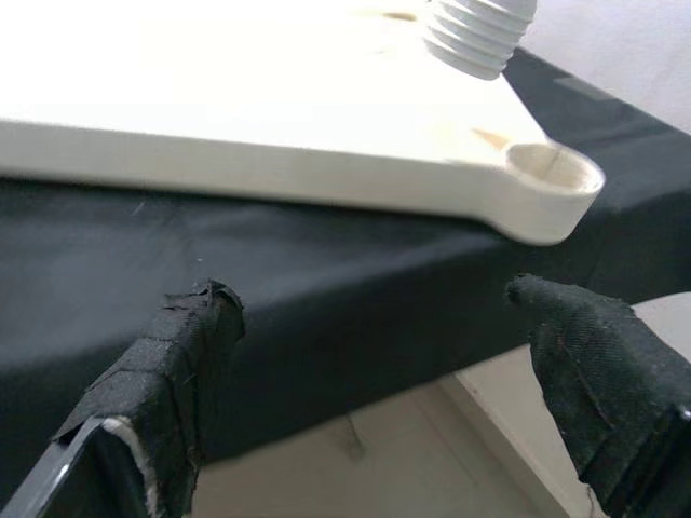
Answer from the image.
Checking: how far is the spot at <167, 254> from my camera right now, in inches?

7.3 inches.

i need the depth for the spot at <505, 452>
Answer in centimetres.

85.3 centimetres.

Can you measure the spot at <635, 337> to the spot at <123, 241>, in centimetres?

18.5 centimetres.

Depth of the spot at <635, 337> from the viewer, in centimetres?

7.1 centimetres.

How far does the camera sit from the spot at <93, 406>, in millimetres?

60 millimetres.

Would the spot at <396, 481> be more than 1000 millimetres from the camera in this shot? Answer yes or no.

No.

